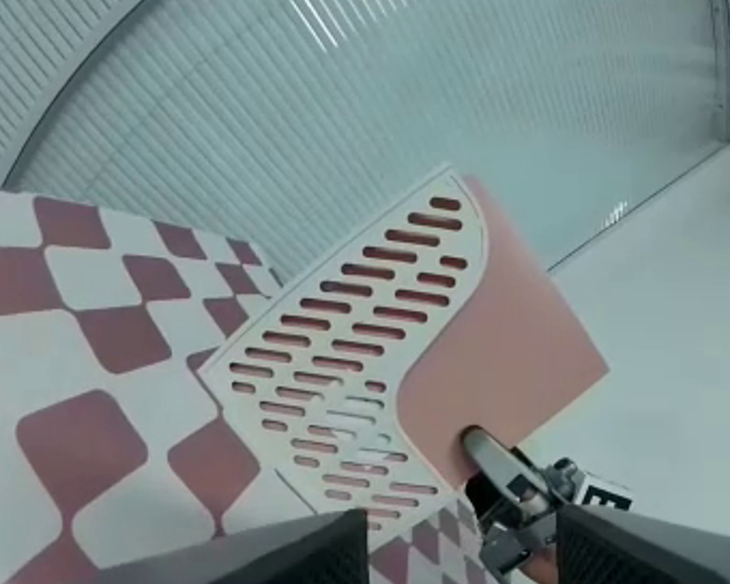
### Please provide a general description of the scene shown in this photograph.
A slotted white and pink holder with a curved edge is tilted at an angle near the centre of the view, with a gripping device at its lower right. A surface with a wavy checkered pattern lies to the left, and a finely ribbed, pale panel curves across the background. Dark gripper parts are visible along the bottom edge.

### From where this photo was taken, how far away is the spot at pixel (387,475)? Reply in plain English.
Maybe 278mm.

### Report the point-to-point distance between the spot at pixel (187,247) and the file holder near (353,370). Reply in plain English.
Estimated: 331mm.

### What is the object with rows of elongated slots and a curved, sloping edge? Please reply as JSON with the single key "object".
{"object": "file holder"}

### Seen from the camera, which is farther off, the spot at pixel (187,247) or the spot at pixel (494,522)? Reply in plain English.
That's the spot at pixel (187,247).

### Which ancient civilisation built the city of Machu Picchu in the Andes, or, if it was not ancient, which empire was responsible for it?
Machu Picchu was built by the Inca Empire in the fifteenth century.

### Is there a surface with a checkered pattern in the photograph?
Yes, a surface with a checkered pattern is visible.

